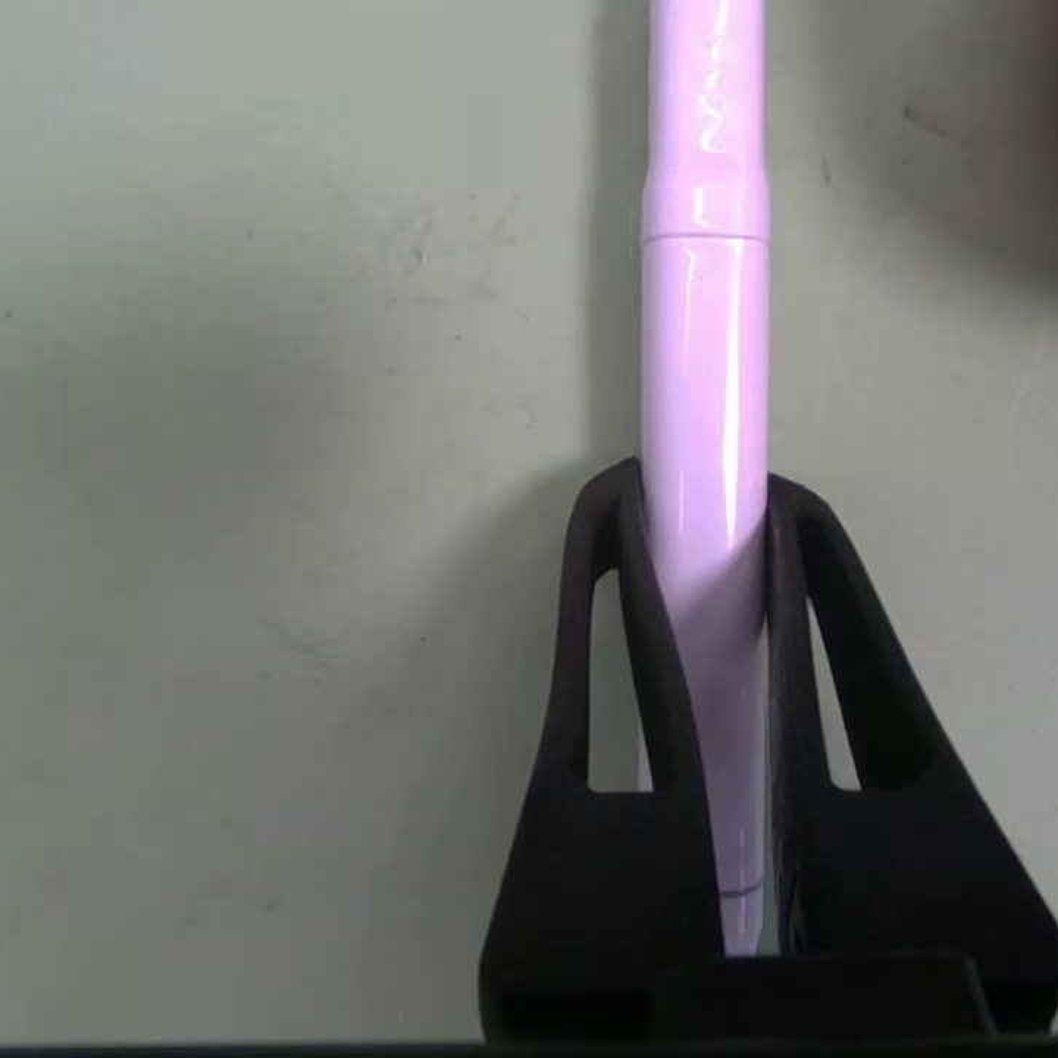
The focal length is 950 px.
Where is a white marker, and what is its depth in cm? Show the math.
Location: (704, 368)
Edge pixels: (643, 477), (765, 477)
Size in pixels = 765 - 643 = 122 px
Physical size ~ 1.8 cm
Depth = focal length * physical size / size in pixels = 950 * 1.8 / 122 = 14.0 cm
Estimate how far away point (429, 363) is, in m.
0.129
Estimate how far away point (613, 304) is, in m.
0.128
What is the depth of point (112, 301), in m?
0.130
